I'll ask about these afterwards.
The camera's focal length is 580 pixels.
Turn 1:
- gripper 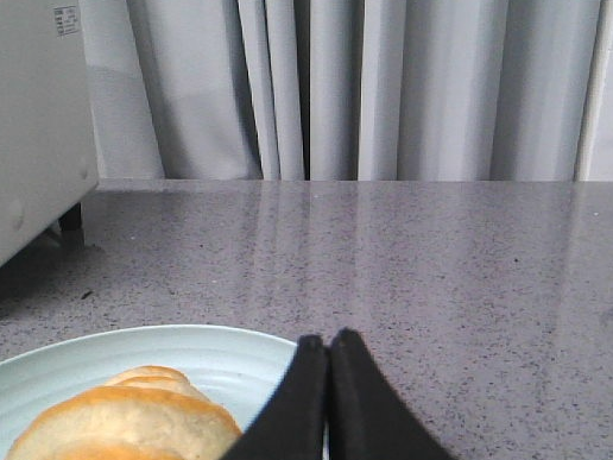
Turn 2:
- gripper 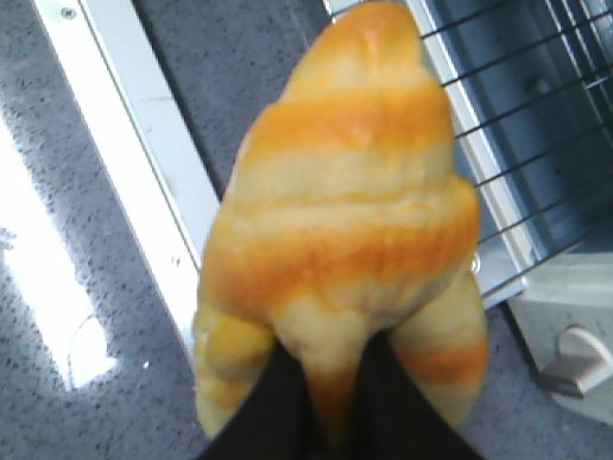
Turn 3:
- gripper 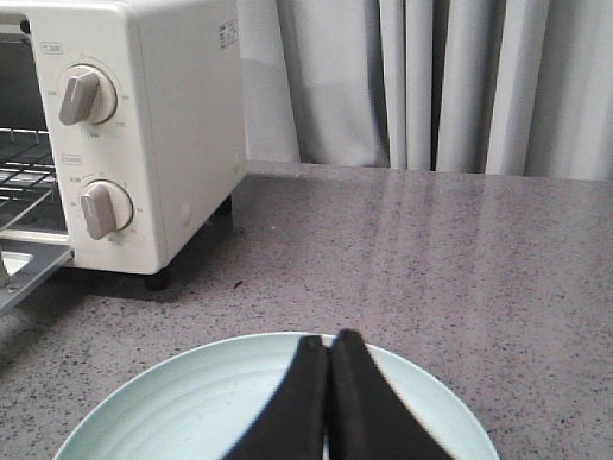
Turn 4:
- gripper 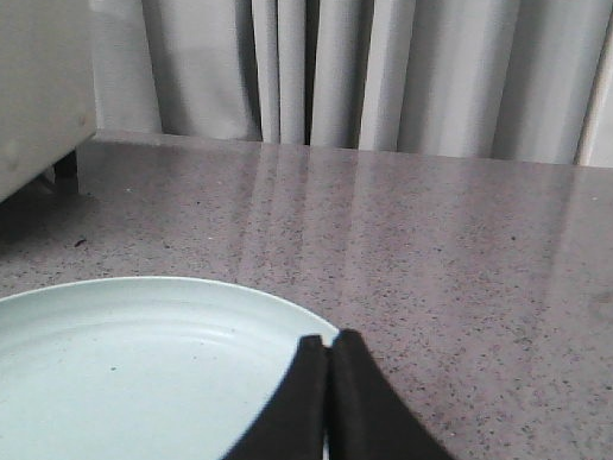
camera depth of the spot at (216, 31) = 0.652 m.
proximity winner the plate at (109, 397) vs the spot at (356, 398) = The spot at (356, 398).
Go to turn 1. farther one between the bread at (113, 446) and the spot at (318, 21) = The spot at (318, 21).
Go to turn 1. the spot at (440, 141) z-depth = 0.698 m.
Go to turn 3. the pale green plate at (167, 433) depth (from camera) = 0.306 m.
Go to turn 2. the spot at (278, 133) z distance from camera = 0.114 m.
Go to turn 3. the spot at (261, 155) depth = 0.729 m.
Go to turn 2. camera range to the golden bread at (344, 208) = 0.107 m.
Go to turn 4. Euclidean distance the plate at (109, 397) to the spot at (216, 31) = 0.499 m.
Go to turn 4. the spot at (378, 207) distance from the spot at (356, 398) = 0.410 m.
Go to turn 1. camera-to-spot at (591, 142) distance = 0.698 m.
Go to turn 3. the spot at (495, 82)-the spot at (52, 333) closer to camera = The spot at (52, 333).
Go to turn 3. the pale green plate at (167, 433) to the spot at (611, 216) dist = 0.461 m.
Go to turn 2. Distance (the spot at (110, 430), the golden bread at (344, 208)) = 0.232 m.
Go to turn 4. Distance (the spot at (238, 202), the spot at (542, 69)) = 0.422 m.
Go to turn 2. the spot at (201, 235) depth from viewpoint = 0.281 m.
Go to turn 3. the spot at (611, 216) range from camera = 0.561 m.
